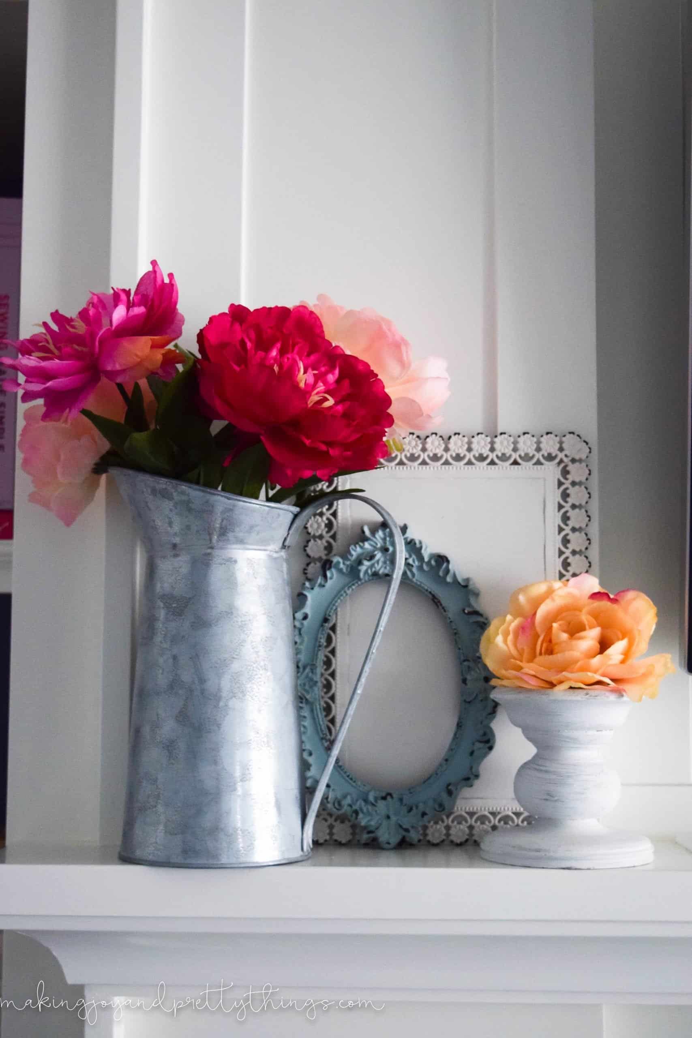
How long is the white candle holder at its longest point? In inches, please. 4.4 inches
How much jaw opening does the pitcher handle require? In inches, please. 3.4 inches
What's the galvanized metal pitcher's width? In inches, please. 5.7 inches
Compute the real length of the white picture frame at (485, 544). In inches, please. 12.1 inches
Check the length of the galvanized metal pitcher. In inches, please. 9.4 inches
Can you estimate how long the pitcher handle is? In inches, please. 9.2 inches
Let me check the distance from the galvanized metal pitcher at (219, 681) to the white candle holder at (566, 784). In inches, please. 9.2 inches
Width across the white picture frame at (485, 544), please. In inches, please. 7.9 inches
